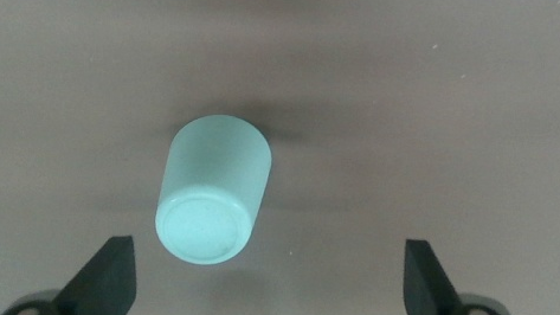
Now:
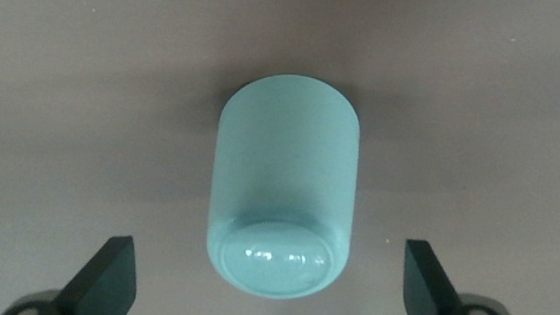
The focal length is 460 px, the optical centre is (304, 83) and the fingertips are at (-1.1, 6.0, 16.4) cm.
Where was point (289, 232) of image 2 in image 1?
[215, 211]
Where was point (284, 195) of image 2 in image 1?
[215, 184]
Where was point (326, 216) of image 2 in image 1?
[239, 201]
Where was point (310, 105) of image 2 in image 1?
[238, 135]
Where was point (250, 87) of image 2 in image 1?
[196, 121]
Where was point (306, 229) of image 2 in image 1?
[226, 209]
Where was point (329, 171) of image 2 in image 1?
[245, 176]
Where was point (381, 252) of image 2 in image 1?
[285, 262]
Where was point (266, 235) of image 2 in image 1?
[199, 211]
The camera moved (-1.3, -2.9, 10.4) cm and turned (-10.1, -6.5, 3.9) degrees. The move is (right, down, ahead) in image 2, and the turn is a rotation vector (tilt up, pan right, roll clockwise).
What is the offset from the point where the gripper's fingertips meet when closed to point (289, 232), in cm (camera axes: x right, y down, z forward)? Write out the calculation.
In image 1: (215, 211)
Lens distortion: small
Corrected for the turn = (215, 211) rotated by (10.1, 6.5, -3.9) degrees = (276, 129)
Disparity in y = 129 - 232 = -103 px
Pixels from centre = 129 - 83 = 46 px
Depth = (focal length * move down - pixels from centre * move ahead) / disparity = (460 * (-2.9) - 46 * 10.4) / (-103) = (-1334 - 478.4) / (-103) = -1812.4 / (-103) = 17.6 cm
Right of the camera = (x - centre x) * depth / focal length = (289 - 304) * 17.6 / 460 = -0.6 cm
Down from the camera = (y - centre y) * depth / focal length = (232 - 83) * 17.6 / 460 = 5.7 cm
From the fingertips = (right, down, depth) - fingertips = (-0.6, 5.7, 17.6) - (-1.1, 6.0, 16.4) = (0.5, -0.3, 1.2) cm
If I closed now, would that point be between the fingertips? maybe
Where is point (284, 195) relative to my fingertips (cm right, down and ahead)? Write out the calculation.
In image 1: (215, 184)
Lens distortion: small
Corrected for the turn = (215, 184) rotated by (10.1, 6.5, -3.9) degrees = (274, 104)
Disparity in y = 104 - 195 = -91 px
Pixels from centre = 104 - 83 = 21 px
Depth = (focal length * move down - pixels from centre * move ahead) / disparity = (460 * (-2.9) - 21 * 10.4) / (-91) = (-1334 - 218.4) / (-91) = -1552.4 / (-91) = 17.1 cm
Right of the camera = (x - centre x) * depth / focal length = (284 - 304) * 17.1 / 460 = -0.7 cm
Down from the camera = (y - centre y) * depth / focal length = (195 - 83) * 17.1 / 460 = 4.2 cm
From the fingertips = (right, down, depth) - fingertips = (-0.7, 4.2, 17.1) - (-1.1, 6.0, 16.4) = (0.4, -1.8, 0.7) cm
If I closed now, would that point be between the fingertips? maybe
